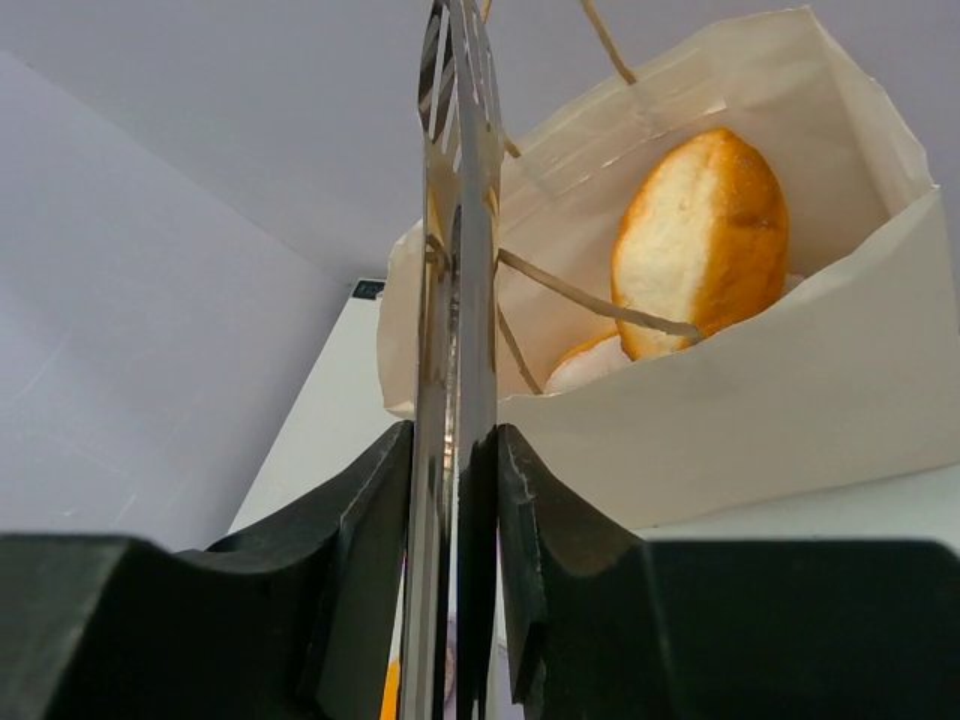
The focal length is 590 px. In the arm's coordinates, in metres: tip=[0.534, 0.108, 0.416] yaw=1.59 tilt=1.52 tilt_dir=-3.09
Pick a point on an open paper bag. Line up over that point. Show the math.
Open paper bag: pixel (750, 405)
Going straight down, the gripper lands at: (455, 434)
Error right in the picture ≈ 0.045 m
Error up in the picture ≈ 0.088 m
Picture right, in the arm's axes = (cos(yaw), sin(yaw)) = (cos(1.59), sin(1.59)) = (-0.019, 1.000)
Picture up, in the arm's axes = (-sin(yaw), cos(yaw)) = (-1.000, -0.019)
Move = error right · picture right + error up · picture up = 0.045 · (-0.019, 1.000) + 0.088 · (-1.000, -0.019) = (-0.089, 0.043) m
New position = tip + move = (0.534, 0.108) + (-0.089, 0.043) = (0.445, 0.151) m
Length of the move = √((-0.089)² + 0.043²) = 0.099 m
Lined up already (within 0.02 m)? 0.099 ≥ 0.02, so no
